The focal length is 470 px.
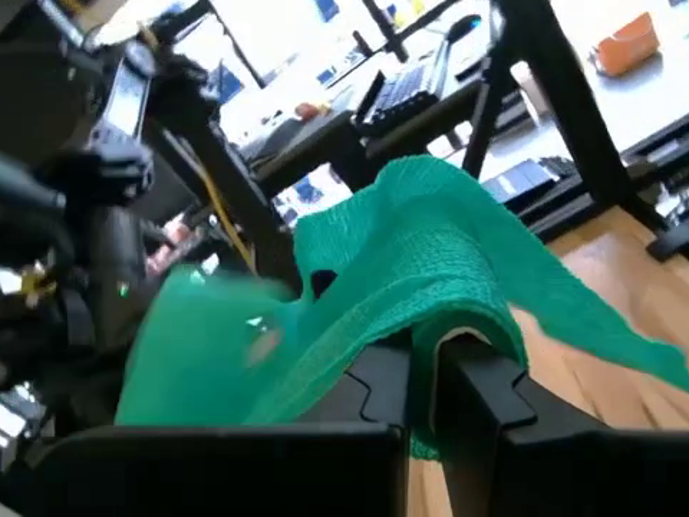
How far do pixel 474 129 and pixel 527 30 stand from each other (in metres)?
0.10

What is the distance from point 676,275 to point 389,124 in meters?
0.62

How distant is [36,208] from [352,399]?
270 millimetres

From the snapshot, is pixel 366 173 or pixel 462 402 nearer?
pixel 462 402

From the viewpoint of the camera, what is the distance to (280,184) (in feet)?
3.06

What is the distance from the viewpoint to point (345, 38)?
2.97 metres

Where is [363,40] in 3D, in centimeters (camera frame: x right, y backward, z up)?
(12.8, -296.7, 138.9)

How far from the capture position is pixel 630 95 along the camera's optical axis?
7.575ft

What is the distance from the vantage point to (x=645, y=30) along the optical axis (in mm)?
2455

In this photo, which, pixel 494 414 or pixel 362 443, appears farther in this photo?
pixel 494 414

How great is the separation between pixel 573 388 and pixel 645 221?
8.46 inches

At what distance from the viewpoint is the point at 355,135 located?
889 millimetres

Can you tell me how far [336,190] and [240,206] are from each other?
39.9 centimetres

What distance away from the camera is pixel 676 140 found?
1.637 ft

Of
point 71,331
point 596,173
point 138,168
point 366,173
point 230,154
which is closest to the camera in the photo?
point 71,331

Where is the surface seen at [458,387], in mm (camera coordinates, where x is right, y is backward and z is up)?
(19, -75, -21)

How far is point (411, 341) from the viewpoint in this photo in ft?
0.29

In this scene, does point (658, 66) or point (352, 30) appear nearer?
point (658, 66)

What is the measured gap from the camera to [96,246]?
11.67 inches

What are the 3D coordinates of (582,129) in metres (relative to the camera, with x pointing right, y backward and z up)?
(0.248, -0.470, 0.134)

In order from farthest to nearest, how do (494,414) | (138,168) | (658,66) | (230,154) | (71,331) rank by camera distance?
(658,66) > (230,154) > (138,168) > (71,331) > (494,414)

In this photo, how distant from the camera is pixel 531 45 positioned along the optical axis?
436 millimetres

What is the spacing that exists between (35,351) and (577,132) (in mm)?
496
